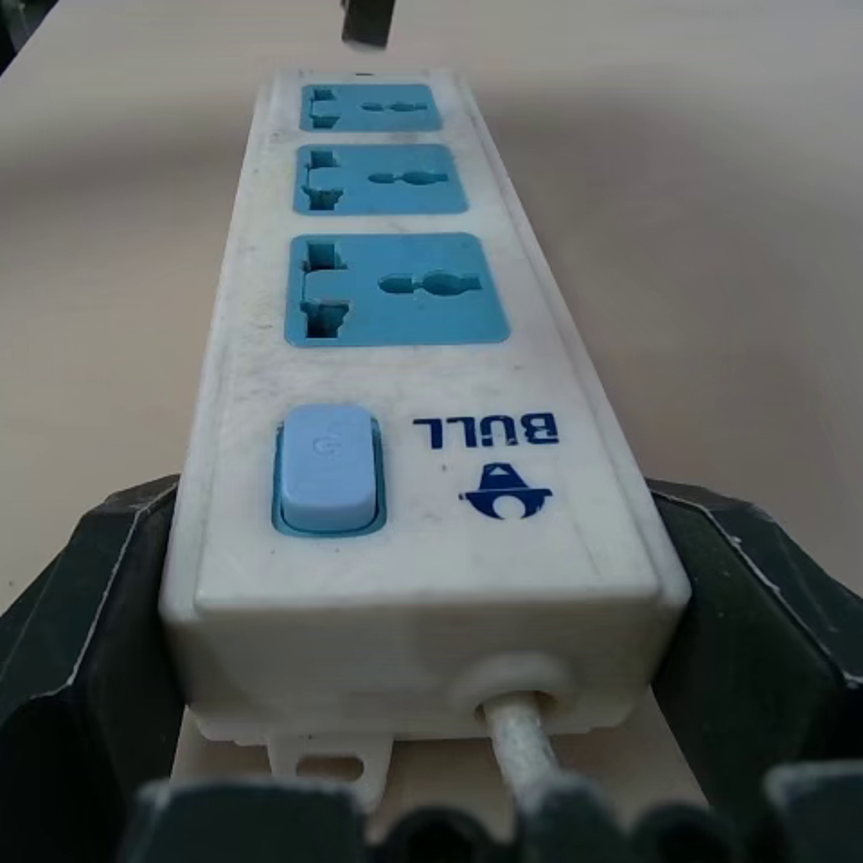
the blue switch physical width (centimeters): 1.1
